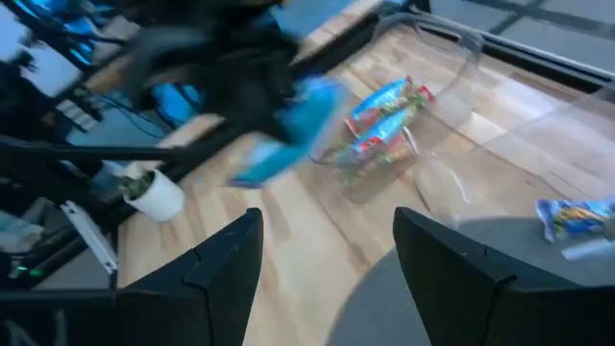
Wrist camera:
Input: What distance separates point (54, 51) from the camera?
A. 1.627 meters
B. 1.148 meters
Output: A
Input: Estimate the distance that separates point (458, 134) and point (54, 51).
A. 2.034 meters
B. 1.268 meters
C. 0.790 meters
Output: A
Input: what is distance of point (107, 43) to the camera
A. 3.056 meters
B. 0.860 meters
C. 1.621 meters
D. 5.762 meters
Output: C
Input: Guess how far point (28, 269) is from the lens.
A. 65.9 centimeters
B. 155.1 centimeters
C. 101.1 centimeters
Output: A
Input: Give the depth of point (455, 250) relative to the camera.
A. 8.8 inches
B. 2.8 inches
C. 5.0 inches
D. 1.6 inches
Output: B
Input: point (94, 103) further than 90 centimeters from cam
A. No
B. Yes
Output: B
